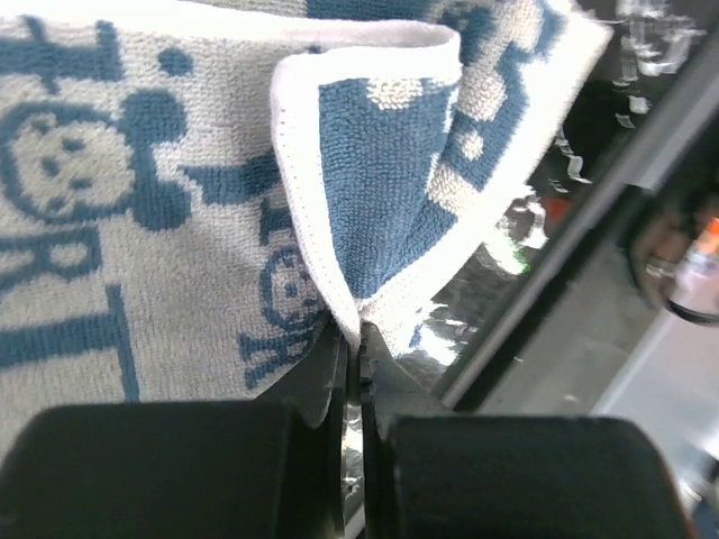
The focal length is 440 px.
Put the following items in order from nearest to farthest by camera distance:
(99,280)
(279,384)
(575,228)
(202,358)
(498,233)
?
1. (279,384)
2. (99,280)
3. (202,358)
4. (498,233)
5. (575,228)

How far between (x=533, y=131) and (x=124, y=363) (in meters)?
0.136

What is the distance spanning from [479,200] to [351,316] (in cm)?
5.3

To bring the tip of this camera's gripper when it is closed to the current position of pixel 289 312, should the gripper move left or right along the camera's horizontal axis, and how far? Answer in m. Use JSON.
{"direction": "left", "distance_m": 0.020}

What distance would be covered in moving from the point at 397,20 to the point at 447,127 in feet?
0.102

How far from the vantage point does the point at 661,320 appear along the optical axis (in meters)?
0.308

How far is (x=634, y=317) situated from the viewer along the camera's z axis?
0.926 feet

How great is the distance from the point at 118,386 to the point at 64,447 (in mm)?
101

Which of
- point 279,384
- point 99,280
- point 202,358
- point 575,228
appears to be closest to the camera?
point 279,384

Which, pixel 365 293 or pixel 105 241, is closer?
pixel 105 241

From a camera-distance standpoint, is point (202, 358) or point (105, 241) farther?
point (202, 358)

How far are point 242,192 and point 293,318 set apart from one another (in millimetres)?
43

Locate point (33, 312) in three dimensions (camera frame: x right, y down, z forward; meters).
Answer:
(-0.079, 0.009, 0.105)

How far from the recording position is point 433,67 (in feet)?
0.344

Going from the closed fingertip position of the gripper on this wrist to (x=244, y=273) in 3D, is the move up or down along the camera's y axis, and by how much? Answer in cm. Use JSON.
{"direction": "up", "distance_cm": 1.9}

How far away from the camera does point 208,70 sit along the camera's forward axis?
0.103 m

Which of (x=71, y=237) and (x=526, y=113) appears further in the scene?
(x=526, y=113)

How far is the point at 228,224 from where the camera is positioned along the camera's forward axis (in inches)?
4.64

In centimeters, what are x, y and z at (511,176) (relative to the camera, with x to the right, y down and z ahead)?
(4.7, -3.0, 13.6)

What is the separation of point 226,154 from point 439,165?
59 mm

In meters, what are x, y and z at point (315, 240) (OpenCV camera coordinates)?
(-0.012, -0.008, 0.112)

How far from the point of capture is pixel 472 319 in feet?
0.653

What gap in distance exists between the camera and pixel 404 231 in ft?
0.431

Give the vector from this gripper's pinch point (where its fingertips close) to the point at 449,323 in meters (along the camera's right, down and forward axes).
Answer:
(0.041, 0.003, 0.042)

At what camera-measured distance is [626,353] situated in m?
0.296

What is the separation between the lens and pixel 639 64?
199 millimetres

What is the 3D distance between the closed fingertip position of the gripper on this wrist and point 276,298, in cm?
3.1
